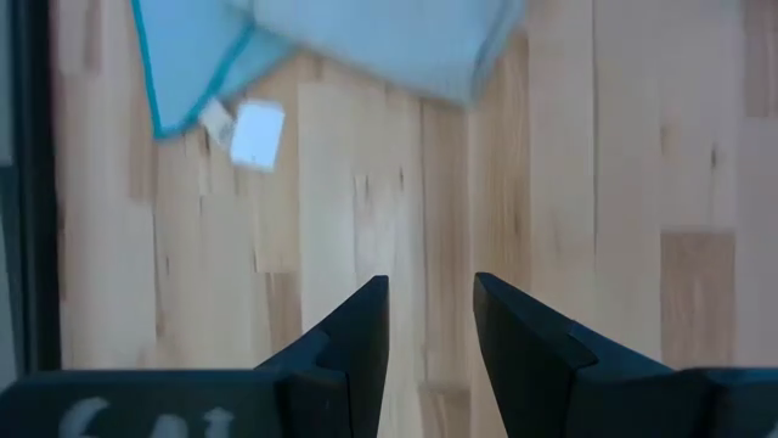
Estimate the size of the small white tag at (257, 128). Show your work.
Real size ≈ 5.2 cm
Edges: (250, 166), (263, 102)
Size in the image = √((263 - 250)² + (166 - 102)²) = 65 px
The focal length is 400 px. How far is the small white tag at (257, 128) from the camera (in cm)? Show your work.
Depth = focal length · real size / size in the image = 400 · 5.2 / 65 = 32.0 cm
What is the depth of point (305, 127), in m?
0.309
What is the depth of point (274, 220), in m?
0.314
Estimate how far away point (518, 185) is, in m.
0.285
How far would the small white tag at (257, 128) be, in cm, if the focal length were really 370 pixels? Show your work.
Depth = focal length · real size / size in the image = 370 · 5.2 / 65 = 29.6 cm
